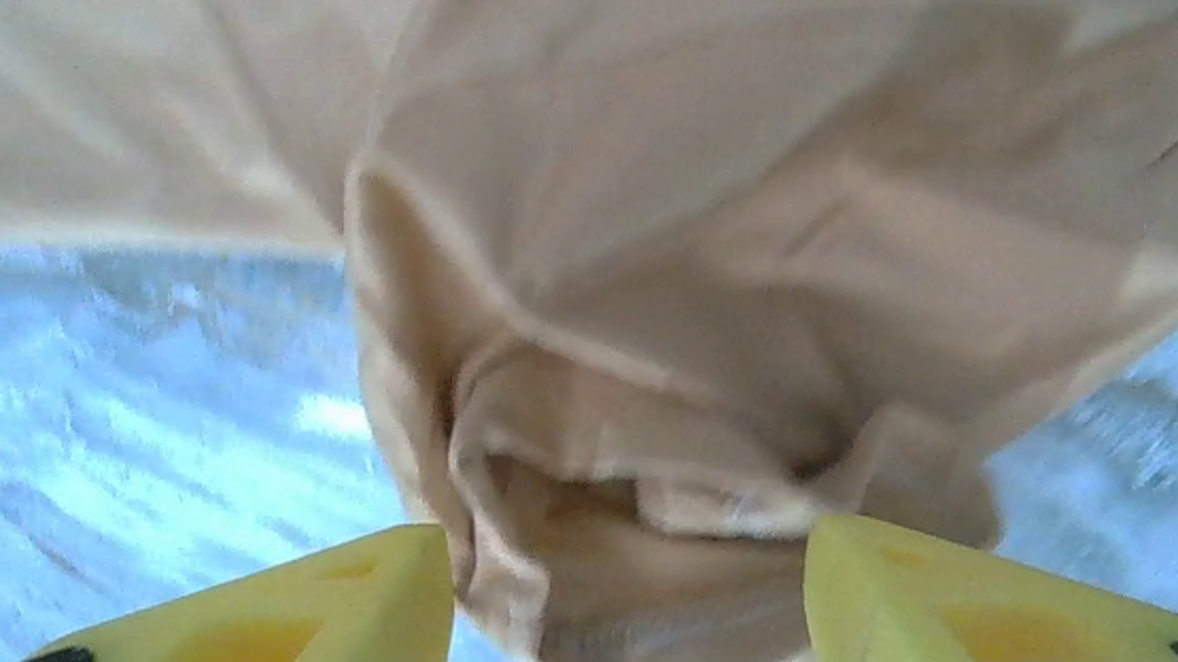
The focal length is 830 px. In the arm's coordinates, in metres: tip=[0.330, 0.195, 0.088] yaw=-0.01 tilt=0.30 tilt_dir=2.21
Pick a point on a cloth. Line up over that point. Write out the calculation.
Cloth: at (784, 111)
Spot straight below the gripper: (685, 380)
Error right in the picture ≈ 0.017 m
Error up in the picture ≈ 0.046 m
Picture right, in the arm's axes = (cos(yaw), sin(yaw)) = (cos(-0.01), sin(-0.01)) = (1.000, -0.010)
Picture up, in the arm's axes = (-sin(yaw), cos(yaw)) = (0.010, 1.000)
Move = error right × picture right + error up × picture up = 0.017 × (1.000, -0.010) + 0.046 × (0.010, 1.000) = (0.017, 0.046) m
New position = tip + move = (0.330, 0.195) + (0.017, 0.046) = (0.347, 0.241) m
Length of the move = √(0.017² + 0.046²) = 0.049 m
Lined up to begin with (within 0.02 m)? 0.049 ≥ 0.02, so no
